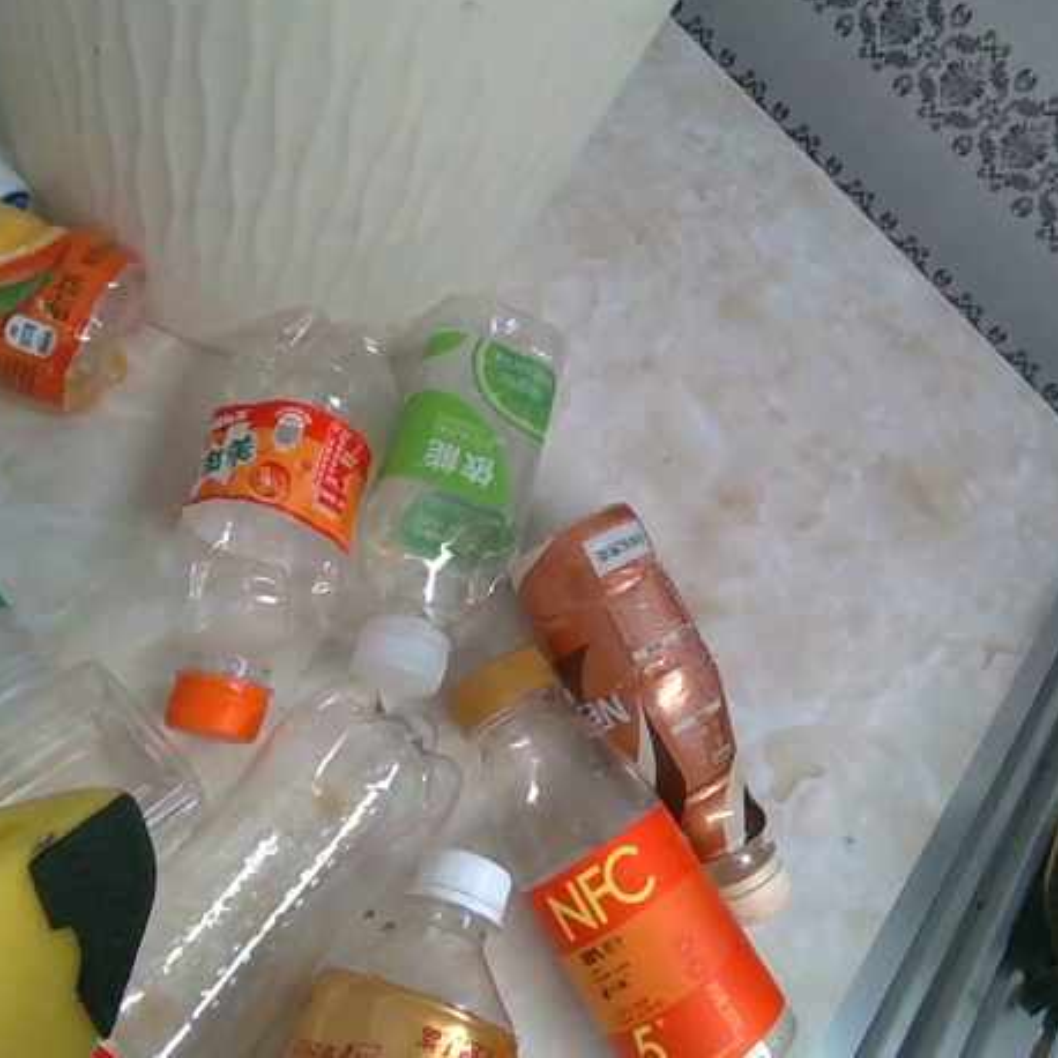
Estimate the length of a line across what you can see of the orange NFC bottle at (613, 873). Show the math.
Real size ≈ 5.6 cm
Edge pixels: (535, 921), (679, 833)
Apparent size = √((679 − 535)² + (921 − 833)²) = 169 px
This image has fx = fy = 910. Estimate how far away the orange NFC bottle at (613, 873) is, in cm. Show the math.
Depth = focal length × real size / apparent size = 910 × 5.6 / 169 = 30.2 cm
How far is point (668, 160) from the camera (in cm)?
55.9
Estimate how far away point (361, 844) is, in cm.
28.0
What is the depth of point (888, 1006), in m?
0.372
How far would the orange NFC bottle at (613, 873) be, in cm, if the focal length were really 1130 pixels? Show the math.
Depth = focal length × real size / apparent size = 1130 × 5.6 / 169 = 37.4 cm
